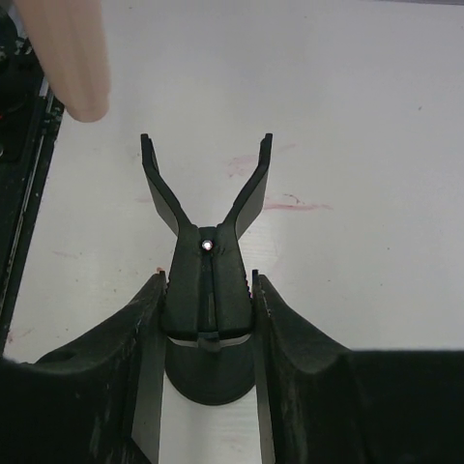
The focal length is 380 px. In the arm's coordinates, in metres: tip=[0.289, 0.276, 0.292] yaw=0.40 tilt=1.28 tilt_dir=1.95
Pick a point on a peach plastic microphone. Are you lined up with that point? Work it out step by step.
Peach plastic microphone: pixel (65, 31)
Spot straight below the gripper: (212, 284)
Offset right in the picture ≈ -0.058 m
Offset up in the picture ≈ 0.091 m
Picture right, in the arm's axes = (cos(yaw), sin(yaw)) = (cos(0.40), sin(0.40)) = (0.921, 0.389)
Picture up, in the arm's axes = (-sin(yaw), cos(yaw)) = (-0.389, 0.921)
Move = offset right · picture right + offset up · picture up = -0.058 · (0.921, 0.389) + 0.091 · (-0.389, 0.921) = (-0.089, 0.061) m
New position = tip + move = (0.289, 0.276) + (-0.089, 0.061) = (0.200, 0.337) m
Length of the move = √((-0.089)² + 0.061²) = 0.108 m
Lined up (within 0.02 m)? 0.108 ≥ 0.02, so no
